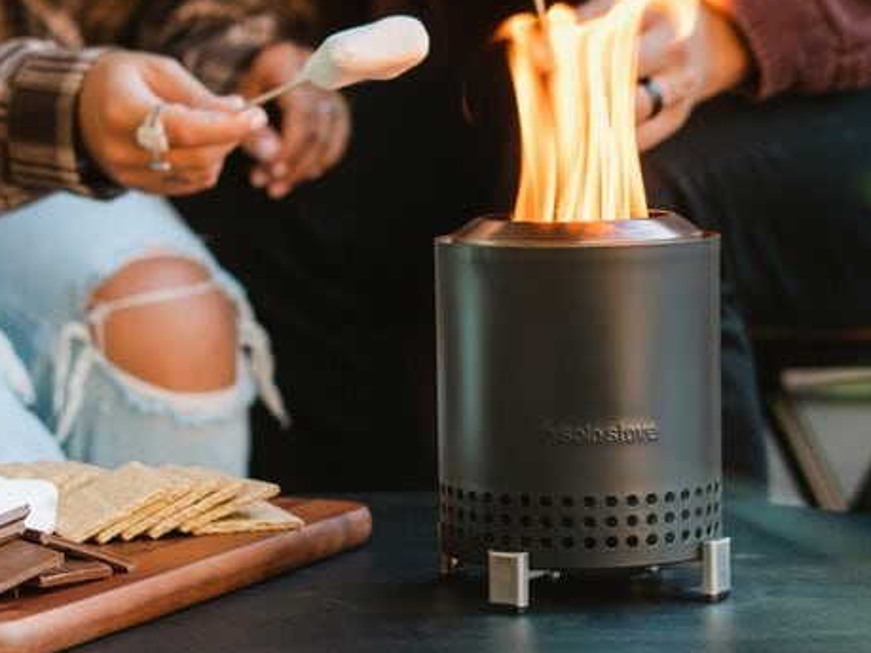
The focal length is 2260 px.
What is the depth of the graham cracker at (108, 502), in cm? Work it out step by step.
Edges: (56, 491), (164, 491)
Real size: about 5.8 cm
Size in the image = 164 - 56 = 108 px
Distance = focal length * real size / size in the image = 2260 * 5.8 / 108 = 121.4 cm
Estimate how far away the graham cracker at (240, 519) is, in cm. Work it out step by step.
Edges: (193, 527), (304, 523)
Real size: about 5.8 cm
Size in the image = sqrt((304 - 193)^2 + (527 - 523)^2) = 111 px
Distance = focal length * real size / size in the image = 2260 * 5.8 / 111 = 118.1 cm
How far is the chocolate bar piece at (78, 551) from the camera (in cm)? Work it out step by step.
Edges: (21, 534), (135, 566)
Real size: about 5.7 cm
Size in the image = sqrt((135 - 21)^2 + (566 - 534)^2) = 118 px
Distance = focal length * real size / size in the image = 2260 * 5.7 / 118 = 109.2 cm
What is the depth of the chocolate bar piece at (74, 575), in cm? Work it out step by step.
Edges: (32, 586), (112, 570)
Real size: about 3.9 cm
Size in the image = sqrt((112 - 32)^2 + (586 - 570)^2) = 82 px
Distance = focal length * real size / size in the image = 2260 * 3.9 / 82 = 107.5 cm
